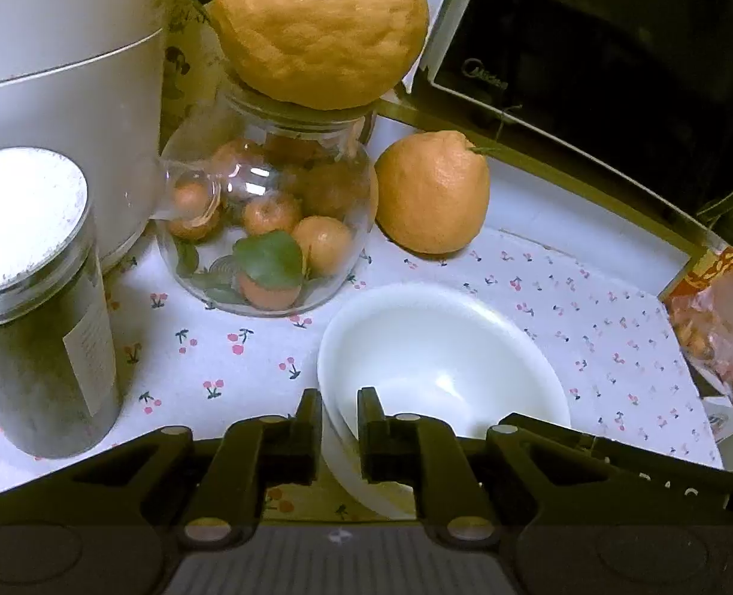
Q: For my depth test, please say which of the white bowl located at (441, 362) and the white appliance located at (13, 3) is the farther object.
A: the white bowl
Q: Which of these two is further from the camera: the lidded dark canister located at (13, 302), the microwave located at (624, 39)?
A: the microwave
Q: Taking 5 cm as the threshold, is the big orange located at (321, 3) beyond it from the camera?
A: yes
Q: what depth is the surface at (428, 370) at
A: 23.5 cm
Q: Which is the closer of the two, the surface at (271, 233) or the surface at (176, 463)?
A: the surface at (176, 463)
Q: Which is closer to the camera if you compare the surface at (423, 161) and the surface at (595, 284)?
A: the surface at (423, 161)
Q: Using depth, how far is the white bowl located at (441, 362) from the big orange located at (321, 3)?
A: 18.1 cm
